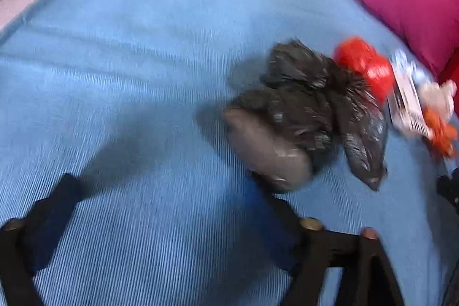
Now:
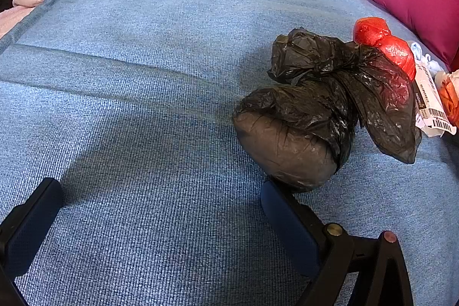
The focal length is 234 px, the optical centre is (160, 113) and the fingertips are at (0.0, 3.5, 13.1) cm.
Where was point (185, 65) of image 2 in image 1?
[190, 56]
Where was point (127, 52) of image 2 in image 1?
[139, 39]
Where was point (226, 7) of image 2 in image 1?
[228, 6]
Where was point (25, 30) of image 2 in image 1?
[36, 12]
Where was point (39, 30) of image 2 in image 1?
[51, 13]
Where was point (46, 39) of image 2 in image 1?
[59, 22]
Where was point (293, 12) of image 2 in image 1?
[289, 15]
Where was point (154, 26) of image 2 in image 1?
[163, 18]
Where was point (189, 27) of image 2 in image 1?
[194, 21]
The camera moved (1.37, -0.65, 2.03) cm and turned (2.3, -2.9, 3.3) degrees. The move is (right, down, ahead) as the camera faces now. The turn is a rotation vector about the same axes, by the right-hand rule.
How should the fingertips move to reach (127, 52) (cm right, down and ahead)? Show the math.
Match in image 1: (139, 39)
Lens distortion: small
With the camera's turn undone = (139, 39) rotated by (-2.3, 2.9, -3.3) degrees = (147, 50)
Disparity in x = 147 - 127 = 20 px
Pixels from centre = 147 - 160 = -13 px
Depth = (focal length * move right - pixels from centre * move ahead) / disparity = (234 * 1.37 - (-13) * 2.03) / 20 = (320.58 - (-26.39)) / 20 = 346.97 / 20 = 17.3 cm
Right of the camera ~ -2.5 cm
Down from the camera ~ -4.7 cm
From the fingertips = (right, down, depth) - fingertips = (-2.5, -4.7, 17.3) - (0.0, 3.5, 13.1) = (-2.5, -8.2, 4.2) cm
If I closed now, would that point be between the fingertips? no
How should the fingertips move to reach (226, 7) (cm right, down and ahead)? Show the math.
Match in image 1: (228, 6)
Lens distortion: too large to triangulate
Estimated depth ~ 22.5 cm
Right of the camera ~ 7.1 cm
Down from the camera ~ -11.3 cm
From the fingertips = (right, down, depth) - fingertips = (7.1, -11.3, 22.5) - (0.0, 3.5, 13.1) = (7.1, -14.8, 9.4) cm
If I closed now, would that point be between the fingertips? no
